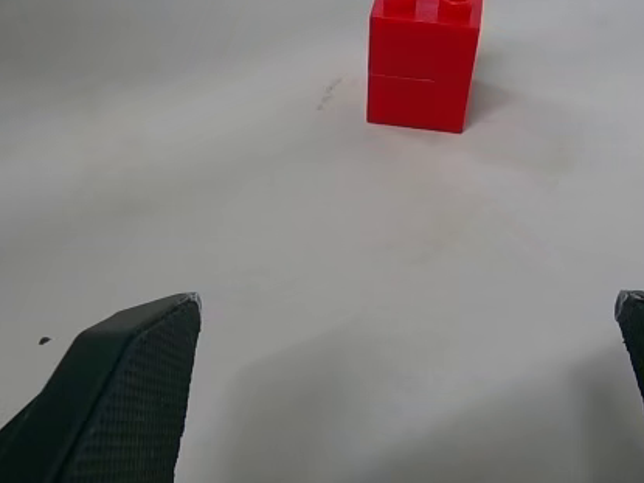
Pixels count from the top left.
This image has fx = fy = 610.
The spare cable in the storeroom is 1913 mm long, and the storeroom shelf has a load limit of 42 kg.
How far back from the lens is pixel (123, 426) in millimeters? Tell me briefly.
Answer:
Its depth is about 69 mm.
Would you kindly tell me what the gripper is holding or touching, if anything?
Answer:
The gripper doesn't appear to be holding or touching any object.
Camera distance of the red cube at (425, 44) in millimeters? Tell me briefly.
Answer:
The camera is 178 mm from the red cube at (425, 44).
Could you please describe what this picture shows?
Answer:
The picture shows a red block, which looks like stacked toy bricks with studs on top, on a pale surface, with two dark gripper fingers at the lower edges.
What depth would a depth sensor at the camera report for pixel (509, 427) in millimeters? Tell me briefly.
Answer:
The camera is 123 mm from pixel (509, 427).
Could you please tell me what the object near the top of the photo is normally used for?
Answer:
Building toy models.
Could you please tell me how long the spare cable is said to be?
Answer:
The spare cable is said to be 1913 mm long.
